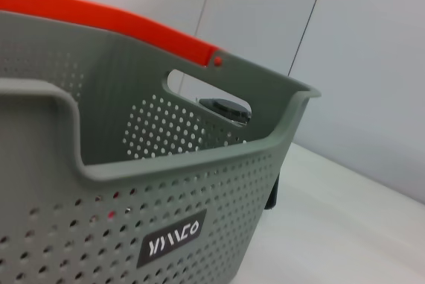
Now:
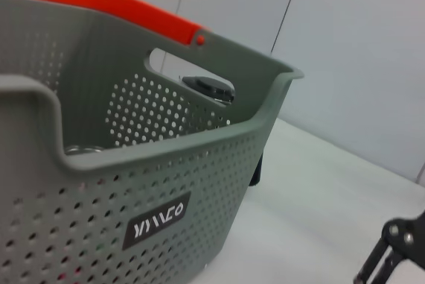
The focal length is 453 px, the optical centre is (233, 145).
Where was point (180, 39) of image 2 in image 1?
[198, 60]
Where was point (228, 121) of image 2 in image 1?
[244, 141]
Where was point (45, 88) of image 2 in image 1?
[64, 93]
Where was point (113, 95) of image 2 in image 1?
[131, 115]
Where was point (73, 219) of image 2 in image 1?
[88, 233]
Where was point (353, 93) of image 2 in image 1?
[371, 118]
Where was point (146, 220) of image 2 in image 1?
[161, 237]
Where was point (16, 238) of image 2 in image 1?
[30, 251]
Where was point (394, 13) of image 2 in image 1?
[411, 39]
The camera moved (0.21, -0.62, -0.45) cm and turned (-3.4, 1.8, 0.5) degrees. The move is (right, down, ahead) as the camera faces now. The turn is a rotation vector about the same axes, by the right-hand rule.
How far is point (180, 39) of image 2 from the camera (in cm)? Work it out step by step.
In image 1: (198, 60)
Lens distortion: small
With the camera's turn undone = (198, 60) rotated by (3.4, -1.8, -0.5) degrees = (182, 32)
Shift in y = 32 − 39 = -7 px, too small to triangulate
Depth by eye ≈ 45.8 cm
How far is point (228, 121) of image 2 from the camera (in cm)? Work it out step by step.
In image 1: (244, 141)
Lens distortion: small
With the camera's turn undone = (244, 141) rotated by (3.4, -1.8, -0.5) degrees = (230, 114)
Shift in y = 114 − 121 = -7 px, too small to triangulate
Depth by eye ≈ 44.3 cm
